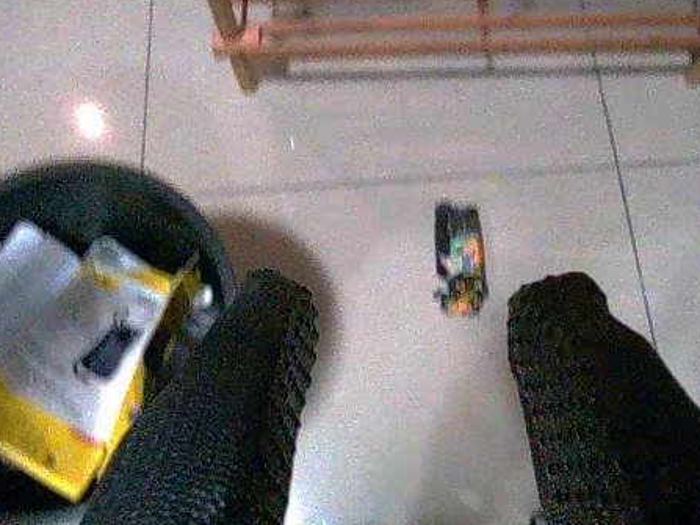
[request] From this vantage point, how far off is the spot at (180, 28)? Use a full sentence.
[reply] Along the camera's viewing axis, the spot at (180, 28) is 79.8 centimeters out.
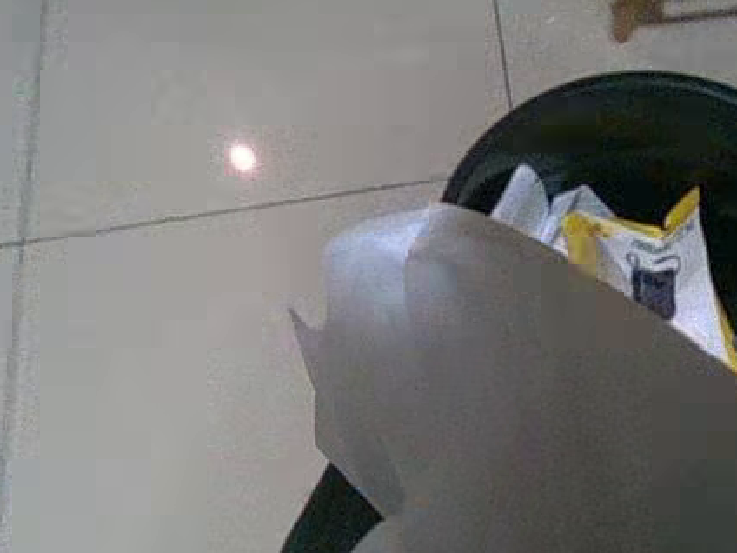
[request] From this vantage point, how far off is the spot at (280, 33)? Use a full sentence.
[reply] Along the camera's viewing axis, the spot at (280, 33) is 83.6 centimeters out.
